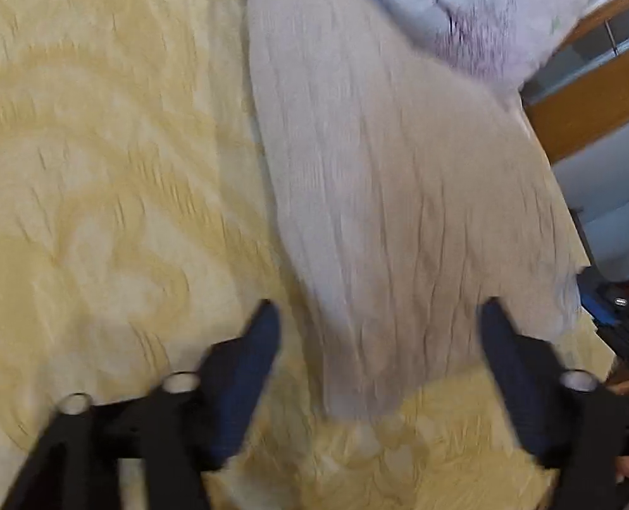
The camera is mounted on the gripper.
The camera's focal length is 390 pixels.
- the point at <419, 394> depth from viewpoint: 18.5 centimetres
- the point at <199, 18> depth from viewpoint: 17.3 centimetres
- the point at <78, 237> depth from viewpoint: 11.0 centimetres
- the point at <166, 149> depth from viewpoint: 14.2 centimetres
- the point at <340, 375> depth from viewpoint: 13.7 centimetres
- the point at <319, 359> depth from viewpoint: 15.9 centimetres
